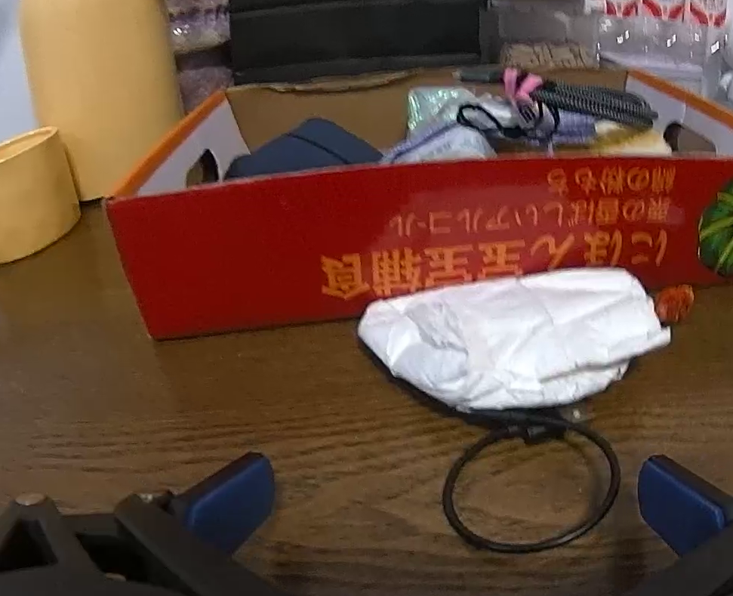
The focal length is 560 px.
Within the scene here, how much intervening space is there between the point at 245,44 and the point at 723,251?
0.491m

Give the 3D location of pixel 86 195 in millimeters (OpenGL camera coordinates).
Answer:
(-244, 89, -436)

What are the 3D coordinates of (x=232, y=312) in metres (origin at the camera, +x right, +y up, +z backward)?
(-0.059, -0.006, -0.242)

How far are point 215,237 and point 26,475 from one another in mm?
125

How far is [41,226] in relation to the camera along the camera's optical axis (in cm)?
37.0

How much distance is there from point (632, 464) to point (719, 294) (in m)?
0.126

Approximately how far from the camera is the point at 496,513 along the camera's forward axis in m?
0.155

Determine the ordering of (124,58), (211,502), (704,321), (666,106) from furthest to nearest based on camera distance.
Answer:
(124,58)
(666,106)
(704,321)
(211,502)

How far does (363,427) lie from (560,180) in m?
0.122

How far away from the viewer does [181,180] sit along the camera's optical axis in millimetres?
291

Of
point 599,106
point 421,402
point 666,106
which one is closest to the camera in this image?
point 421,402

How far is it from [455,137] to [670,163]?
110 millimetres

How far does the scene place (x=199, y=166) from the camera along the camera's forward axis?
326mm

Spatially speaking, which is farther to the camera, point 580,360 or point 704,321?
point 704,321

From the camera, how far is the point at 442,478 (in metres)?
0.170

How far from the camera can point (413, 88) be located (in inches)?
14.80

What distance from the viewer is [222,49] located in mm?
550

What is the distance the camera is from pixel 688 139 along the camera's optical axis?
1.041 feet

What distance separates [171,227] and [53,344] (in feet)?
0.367

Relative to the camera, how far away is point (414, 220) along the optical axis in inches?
8.64

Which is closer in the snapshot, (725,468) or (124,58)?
(725,468)

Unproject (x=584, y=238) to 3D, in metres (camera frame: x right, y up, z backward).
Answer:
(0.092, 0.026, -0.225)

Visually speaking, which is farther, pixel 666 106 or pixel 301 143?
pixel 666 106
